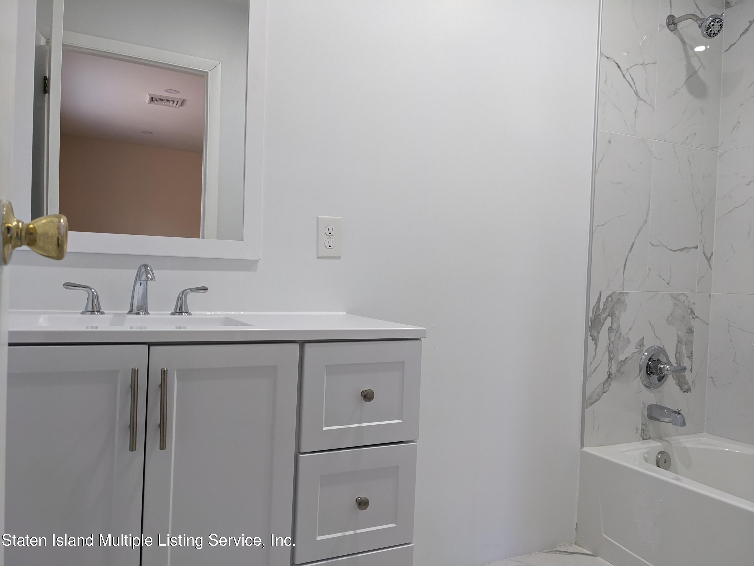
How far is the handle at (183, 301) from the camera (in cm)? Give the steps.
Edges: (171, 314), (207, 287)
Physical size ~ 11.7 cm
Size in pixels = sqrt((207 - 171)**2 + (314 - 287)**2) = 45 px
Focal length ~ 590 px
Distance from the camera = focal length * physical size / size in pixels = 590 * 11.7 / 45 = 153.4 cm
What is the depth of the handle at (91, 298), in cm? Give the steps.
Edges: (63, 283), (104, 313)
Physical size ~ 12.2 cm
Size in pixels = sqrt((104 - 63)**2 + (313 - 283)**2) = 51 px
Distance from the camera = focal length * physical size / size in pixels = 590 * 12.2 / 51 = 141.1 cm
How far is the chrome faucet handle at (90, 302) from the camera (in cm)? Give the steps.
Edges: (63, 283), (104, 313)
Physical size ~ 12.2 cm
Size in pixels = sqrt((104 - 63)**2 + (313 - 283)**2) = 51 px
Distance from the camera = focal length * physical size / size in pixels = 590 * 12.2 / 51 = 141.1 cm
